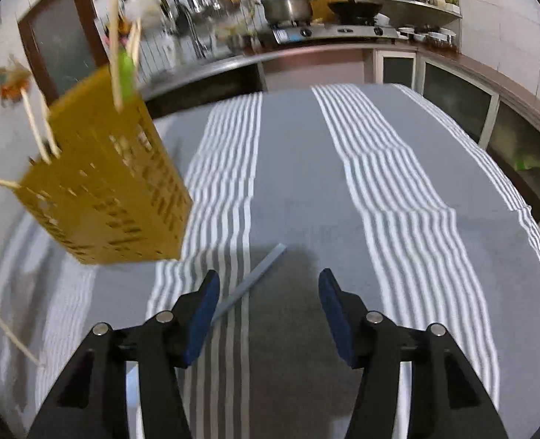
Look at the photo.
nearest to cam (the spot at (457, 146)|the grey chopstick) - The grey chopstick
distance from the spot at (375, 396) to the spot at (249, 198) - 189 mm
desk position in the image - (396, 200)
